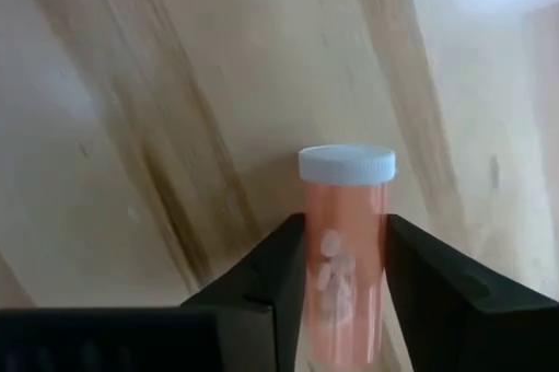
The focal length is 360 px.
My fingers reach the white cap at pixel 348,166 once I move 3 millimeters to the left, 25 millimeters up and 10 millimeters back.
